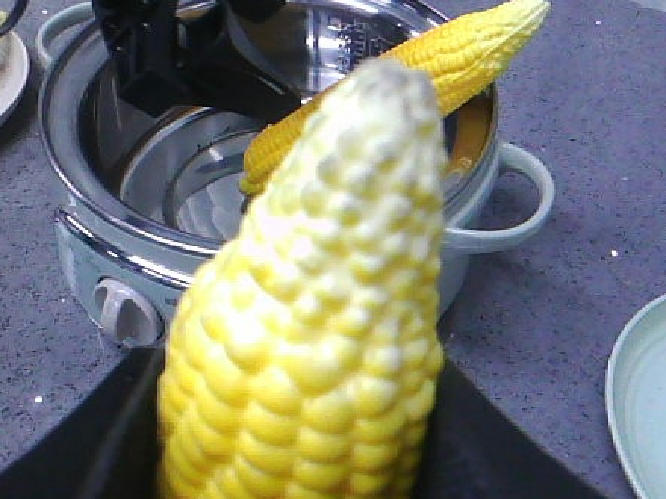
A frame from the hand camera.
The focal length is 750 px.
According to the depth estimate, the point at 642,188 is 22 inches from the camera.
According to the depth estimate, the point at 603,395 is 17 inches from the camera.
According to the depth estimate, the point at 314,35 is 19 inches from the camera.
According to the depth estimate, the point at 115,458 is 3 inches from the camera.
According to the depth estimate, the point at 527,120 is 23 inches from the camera.
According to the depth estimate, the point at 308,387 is 4 inches from the camera.
